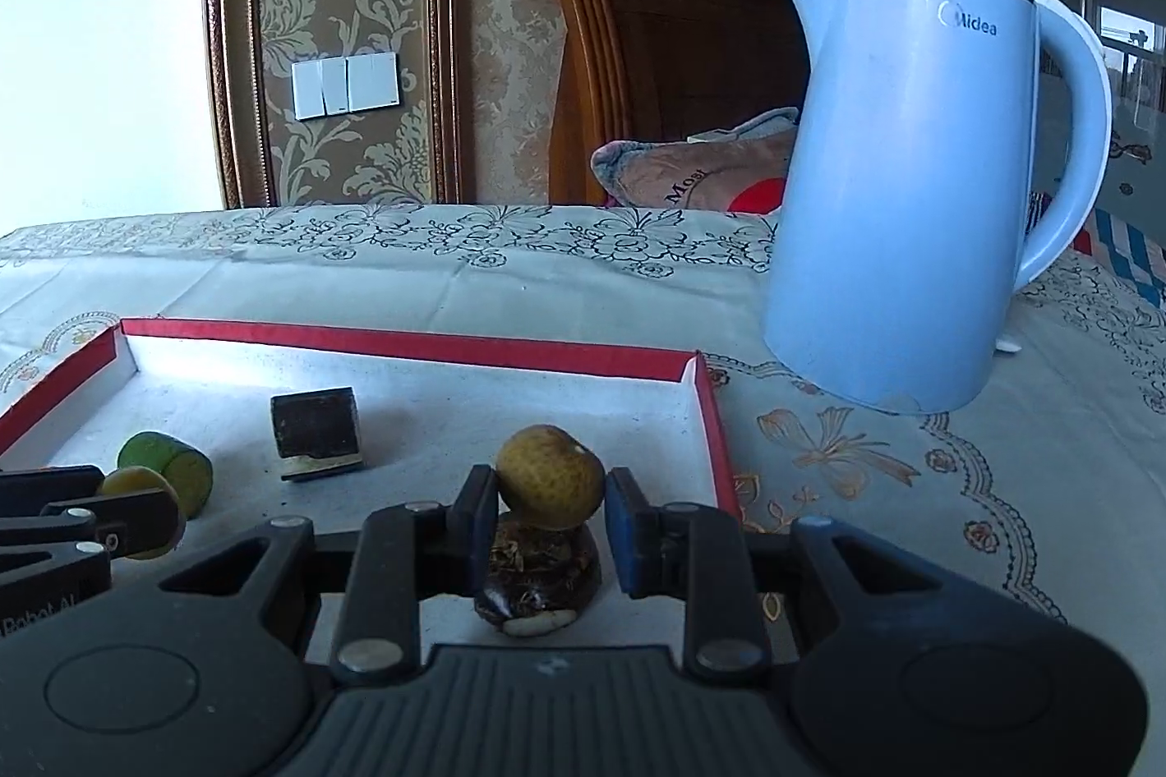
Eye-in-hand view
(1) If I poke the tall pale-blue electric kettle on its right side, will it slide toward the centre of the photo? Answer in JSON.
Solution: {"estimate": "yes"}
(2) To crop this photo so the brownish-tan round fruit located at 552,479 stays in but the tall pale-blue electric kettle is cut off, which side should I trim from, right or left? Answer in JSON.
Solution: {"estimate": "right"}
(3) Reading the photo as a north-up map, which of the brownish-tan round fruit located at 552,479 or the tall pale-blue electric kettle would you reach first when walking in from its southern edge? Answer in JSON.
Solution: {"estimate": "the brownish-tan round fruit"}
